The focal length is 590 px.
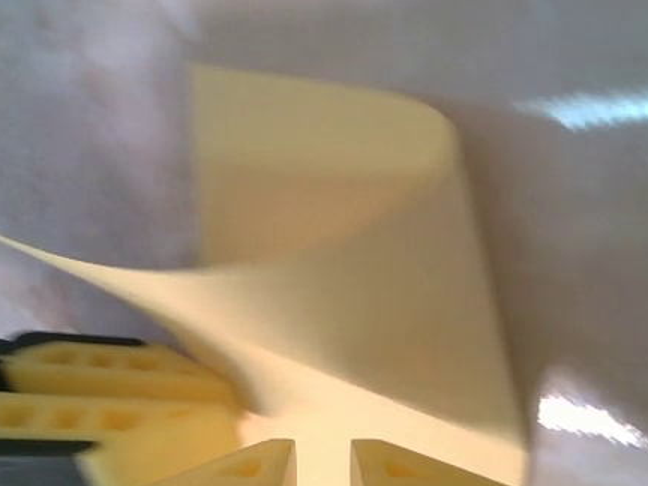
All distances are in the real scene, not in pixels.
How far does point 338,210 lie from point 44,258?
0.145 meters

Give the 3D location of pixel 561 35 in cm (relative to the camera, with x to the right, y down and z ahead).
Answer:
(3.2, -2.8, 8.0)

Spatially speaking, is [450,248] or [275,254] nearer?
[450,248]

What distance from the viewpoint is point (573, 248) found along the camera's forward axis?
87 millimetres

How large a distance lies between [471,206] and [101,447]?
87 millimetres

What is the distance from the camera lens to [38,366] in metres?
0.151

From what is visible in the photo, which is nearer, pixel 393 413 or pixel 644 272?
pixel 644 272

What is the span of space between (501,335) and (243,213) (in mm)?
63

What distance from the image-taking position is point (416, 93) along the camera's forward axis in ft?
0.318

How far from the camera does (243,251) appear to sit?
137 mm

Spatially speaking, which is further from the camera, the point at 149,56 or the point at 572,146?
the point at 149,56

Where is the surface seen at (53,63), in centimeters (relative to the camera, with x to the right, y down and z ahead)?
(-7.9, -5.2, 17.1)

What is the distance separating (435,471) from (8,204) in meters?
0.203

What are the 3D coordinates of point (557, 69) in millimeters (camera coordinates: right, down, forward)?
(32, -24, 82)

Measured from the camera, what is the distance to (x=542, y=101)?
84 mm

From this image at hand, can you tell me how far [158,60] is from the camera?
139 mm

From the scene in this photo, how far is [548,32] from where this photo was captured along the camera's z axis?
81mm

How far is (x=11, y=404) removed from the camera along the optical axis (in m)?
0.133

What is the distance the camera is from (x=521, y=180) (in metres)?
0.089

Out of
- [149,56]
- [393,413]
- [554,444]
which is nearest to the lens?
[554,444]

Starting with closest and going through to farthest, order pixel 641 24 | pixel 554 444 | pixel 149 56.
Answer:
1. pixel 641 24
2. pixel 554 444
3. pixel 149 56

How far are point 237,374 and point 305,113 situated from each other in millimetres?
73

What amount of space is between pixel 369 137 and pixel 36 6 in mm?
121
